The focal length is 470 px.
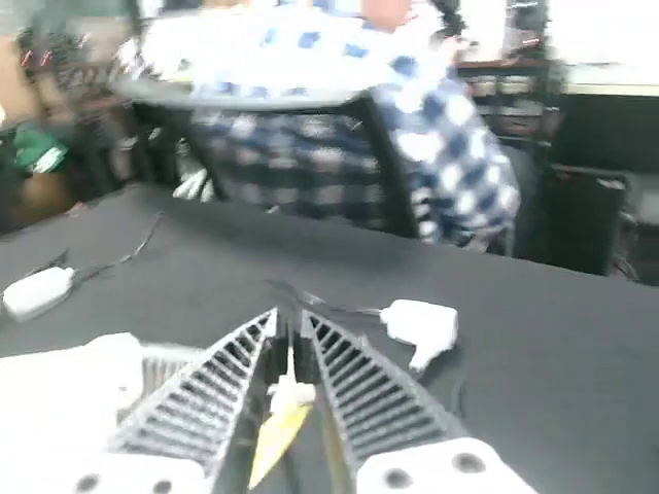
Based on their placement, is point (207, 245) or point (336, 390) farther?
point (207, 245)

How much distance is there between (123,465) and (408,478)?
0.043 m

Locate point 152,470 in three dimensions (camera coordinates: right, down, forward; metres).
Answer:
(-0.025, 0.034, 0.070)

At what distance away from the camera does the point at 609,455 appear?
10.51 inches

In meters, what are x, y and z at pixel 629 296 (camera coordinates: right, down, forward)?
(0.247, 0.045, 0.378)

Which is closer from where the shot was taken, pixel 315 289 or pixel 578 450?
pixel 578 450

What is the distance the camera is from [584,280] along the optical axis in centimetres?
40.1

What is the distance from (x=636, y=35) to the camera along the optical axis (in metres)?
1.399

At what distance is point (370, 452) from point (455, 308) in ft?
1.060

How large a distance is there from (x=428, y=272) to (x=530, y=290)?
89 mm

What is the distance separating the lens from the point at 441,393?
1.022 ft

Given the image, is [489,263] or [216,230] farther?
[216,230]

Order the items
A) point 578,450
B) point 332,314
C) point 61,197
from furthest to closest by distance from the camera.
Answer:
point 61,197 → point 332,314 → point 578,450

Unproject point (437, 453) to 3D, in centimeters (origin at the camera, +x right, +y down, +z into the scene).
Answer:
(1.8, 3.4, 7.6)

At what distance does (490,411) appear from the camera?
0.297 meters

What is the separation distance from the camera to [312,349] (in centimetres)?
11.3

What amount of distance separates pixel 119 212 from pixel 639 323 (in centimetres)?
61.2

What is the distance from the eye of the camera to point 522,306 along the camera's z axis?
1.248 feet

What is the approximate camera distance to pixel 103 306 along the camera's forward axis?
0.455 meters

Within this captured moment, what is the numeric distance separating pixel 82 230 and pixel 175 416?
613 millimetres

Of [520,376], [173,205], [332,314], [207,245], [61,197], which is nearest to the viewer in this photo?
[520,376]

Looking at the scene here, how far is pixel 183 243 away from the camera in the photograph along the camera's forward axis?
1.798ft

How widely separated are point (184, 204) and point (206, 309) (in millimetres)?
255
